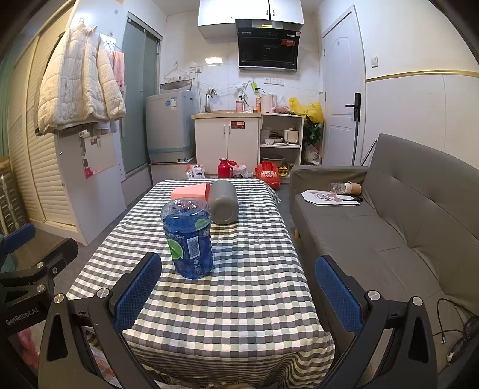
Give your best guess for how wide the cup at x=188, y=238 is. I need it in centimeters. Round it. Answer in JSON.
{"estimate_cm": 6}
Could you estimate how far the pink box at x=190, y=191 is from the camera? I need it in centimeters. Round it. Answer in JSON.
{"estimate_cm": 44}
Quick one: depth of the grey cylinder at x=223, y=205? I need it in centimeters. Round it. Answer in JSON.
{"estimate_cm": 38}
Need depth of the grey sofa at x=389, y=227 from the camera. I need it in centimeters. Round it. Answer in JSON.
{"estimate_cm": 71}
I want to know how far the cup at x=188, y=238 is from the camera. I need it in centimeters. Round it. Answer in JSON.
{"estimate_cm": 23}
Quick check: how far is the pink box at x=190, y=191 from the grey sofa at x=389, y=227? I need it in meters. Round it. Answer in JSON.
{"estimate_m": 0.95}
